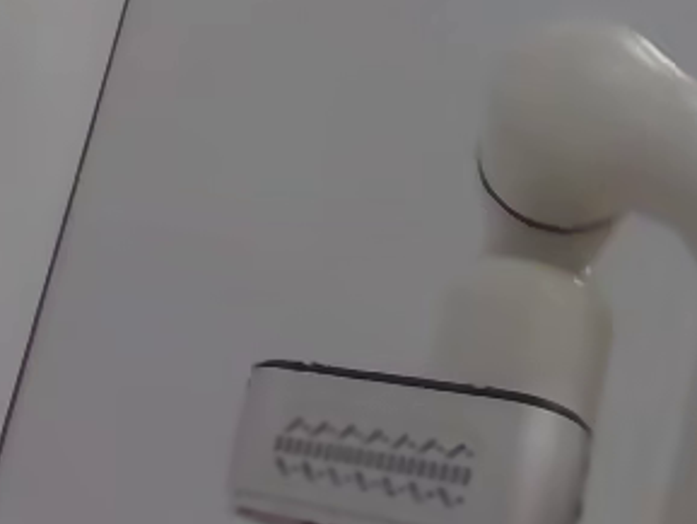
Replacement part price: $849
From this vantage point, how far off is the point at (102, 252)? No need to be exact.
about 36 inches
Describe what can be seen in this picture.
A pale, rounded, jointed device that looks like part of a robot arm stands against a plain grey surface, with a box-shaped part bearing rows of dark marks at the bottom.
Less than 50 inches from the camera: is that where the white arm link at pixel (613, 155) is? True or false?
true
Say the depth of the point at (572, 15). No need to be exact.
about 35 inches
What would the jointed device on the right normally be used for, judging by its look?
It looks like a robot arm, which is normally used to move or handle things automatically.
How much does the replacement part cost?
The replacement part costs $849.
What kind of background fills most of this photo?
A plain, smooth grey surface
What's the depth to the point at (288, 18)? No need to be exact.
about 36 inches
